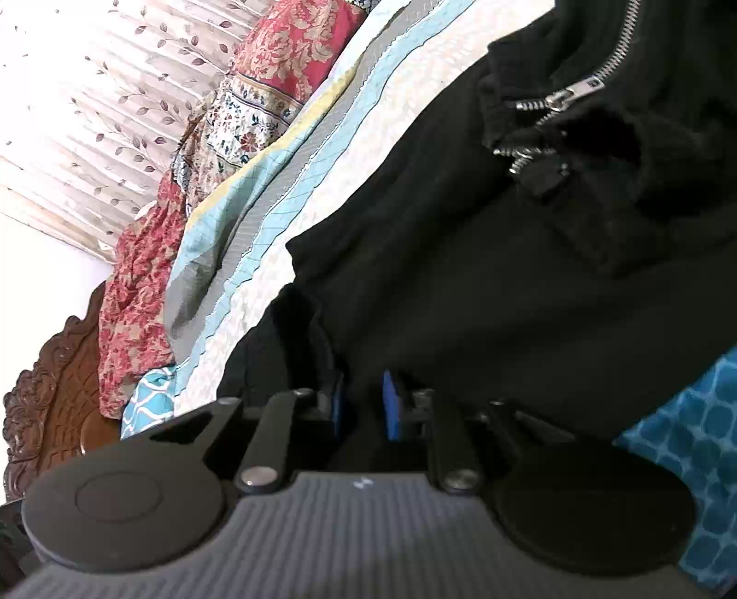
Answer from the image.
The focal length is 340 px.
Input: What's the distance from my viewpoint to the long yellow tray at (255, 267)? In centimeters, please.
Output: I can't answer that: there isn't a long yellow tray in the photo.
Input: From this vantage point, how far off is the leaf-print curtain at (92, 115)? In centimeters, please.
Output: 89.6 centimetres.
